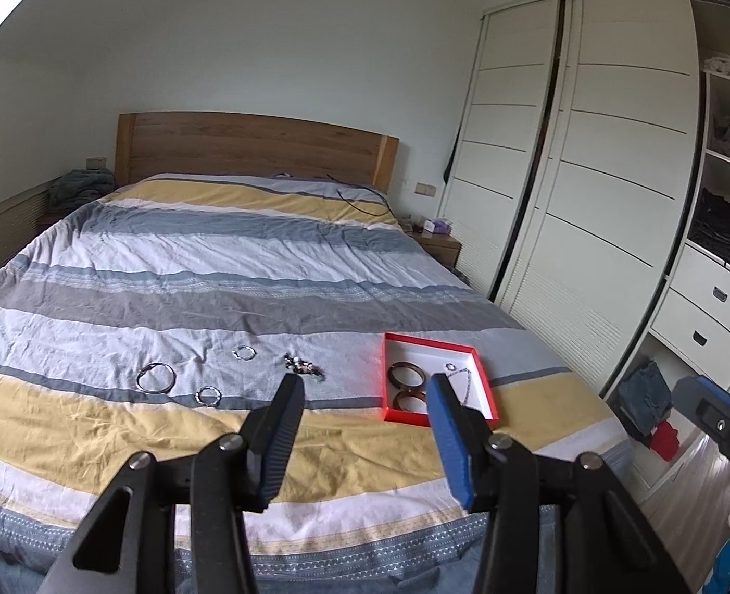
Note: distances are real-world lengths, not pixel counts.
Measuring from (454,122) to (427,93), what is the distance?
31.2 centimetres

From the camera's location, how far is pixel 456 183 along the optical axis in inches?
86.75

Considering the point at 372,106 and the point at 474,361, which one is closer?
the point at 474,361

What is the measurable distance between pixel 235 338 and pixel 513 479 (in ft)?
1.972

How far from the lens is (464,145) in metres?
2.092

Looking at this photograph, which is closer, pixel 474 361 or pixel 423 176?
pixel 474 361

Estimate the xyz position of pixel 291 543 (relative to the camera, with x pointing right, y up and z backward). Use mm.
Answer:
(-83, -277, -275)

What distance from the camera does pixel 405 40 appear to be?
1.693 metres

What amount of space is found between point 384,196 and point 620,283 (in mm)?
1454

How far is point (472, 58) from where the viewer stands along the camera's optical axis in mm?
1848

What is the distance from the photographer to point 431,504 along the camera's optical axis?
1.154ft

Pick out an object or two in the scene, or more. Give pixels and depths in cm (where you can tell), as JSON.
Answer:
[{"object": "bed", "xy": [203, 258], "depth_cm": 86.6}, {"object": "beaded bracelet", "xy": [303, 365]}, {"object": "white sliding wardrobe", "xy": [578, 180], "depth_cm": 123.9}, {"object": "large silver bangle", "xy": [155, 378]}, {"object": "silver chain", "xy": [467, 371]}, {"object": "wooden headboard", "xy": [255, 149], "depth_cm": 173.7}]

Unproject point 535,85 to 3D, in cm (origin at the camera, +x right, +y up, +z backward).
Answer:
(100.6, 125.2, -139.1)

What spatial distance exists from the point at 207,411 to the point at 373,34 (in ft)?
7.549

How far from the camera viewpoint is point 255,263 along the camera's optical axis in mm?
916

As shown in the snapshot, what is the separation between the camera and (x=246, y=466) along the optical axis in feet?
0.228

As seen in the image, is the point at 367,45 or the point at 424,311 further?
the point at 367,45

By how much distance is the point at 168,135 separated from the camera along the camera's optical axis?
1.504 meters
